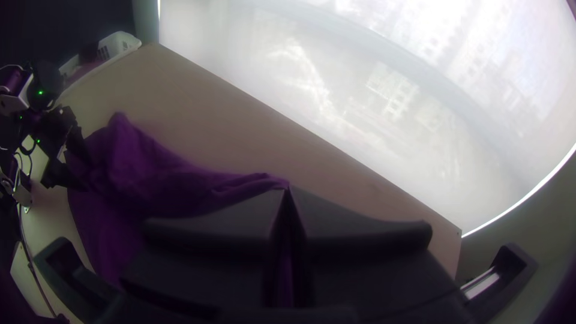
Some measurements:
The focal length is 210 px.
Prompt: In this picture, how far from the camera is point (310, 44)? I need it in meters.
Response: 0.567 meters

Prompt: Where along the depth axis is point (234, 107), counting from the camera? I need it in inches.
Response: 18.5 inches

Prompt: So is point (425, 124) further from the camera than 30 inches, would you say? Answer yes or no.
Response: no

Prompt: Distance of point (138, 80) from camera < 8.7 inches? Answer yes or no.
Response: no

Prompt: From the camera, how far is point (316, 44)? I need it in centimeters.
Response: 55.8 centimeters

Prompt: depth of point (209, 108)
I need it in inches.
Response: 17.8 inches

